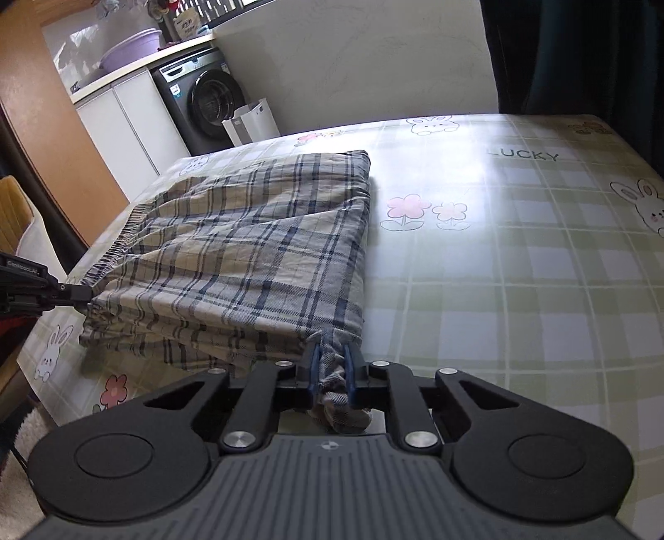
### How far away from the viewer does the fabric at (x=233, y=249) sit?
0.215 meters, roughly.

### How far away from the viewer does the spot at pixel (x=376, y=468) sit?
0.050 meters, roughly.

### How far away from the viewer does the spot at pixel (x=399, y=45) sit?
1.422 meters, roughly.

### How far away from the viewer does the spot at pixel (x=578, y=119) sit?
0.329 meters, roughly.

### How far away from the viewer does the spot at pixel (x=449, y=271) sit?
0.219 meters, roughly.

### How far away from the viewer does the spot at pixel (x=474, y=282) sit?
0.205 meters, roughly.

